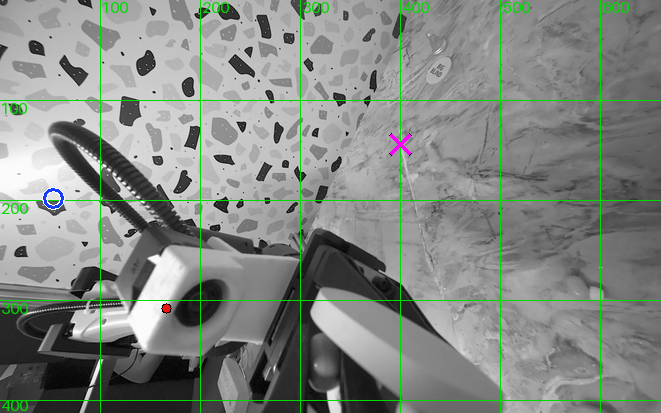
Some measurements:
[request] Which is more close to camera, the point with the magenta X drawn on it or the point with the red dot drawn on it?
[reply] The point with the red dot drawn on it.
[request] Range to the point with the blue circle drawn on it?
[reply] 0.486 m.
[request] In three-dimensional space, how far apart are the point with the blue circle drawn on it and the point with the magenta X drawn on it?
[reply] 0.740 m.
